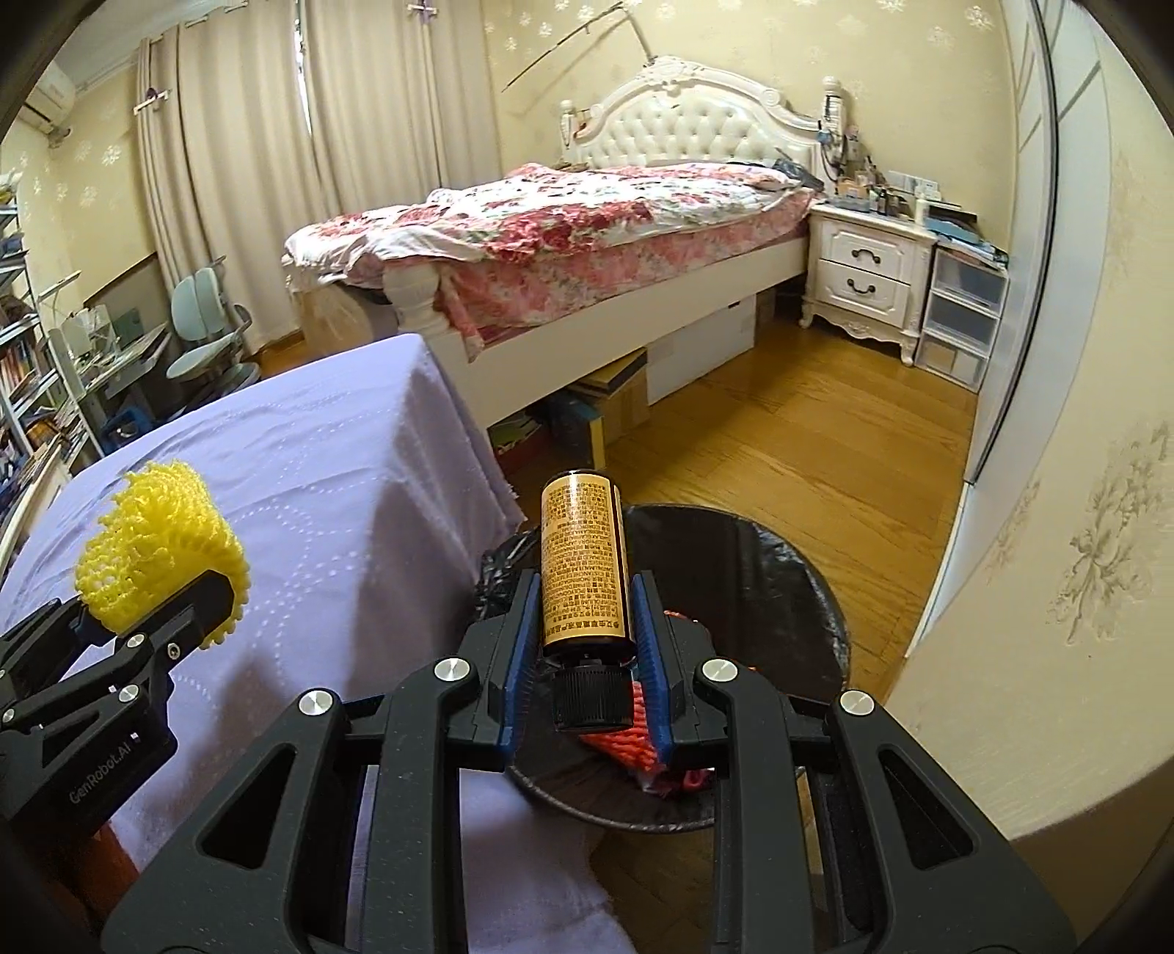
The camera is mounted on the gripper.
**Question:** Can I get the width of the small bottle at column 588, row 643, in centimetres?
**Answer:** 2.1 centimetres

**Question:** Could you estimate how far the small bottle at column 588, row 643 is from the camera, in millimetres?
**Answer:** 100 millimetres

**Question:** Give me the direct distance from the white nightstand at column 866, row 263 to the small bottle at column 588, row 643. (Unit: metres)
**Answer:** 1.882 metres

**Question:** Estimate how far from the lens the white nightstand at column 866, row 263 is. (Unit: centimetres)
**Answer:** 138.0 centimetres

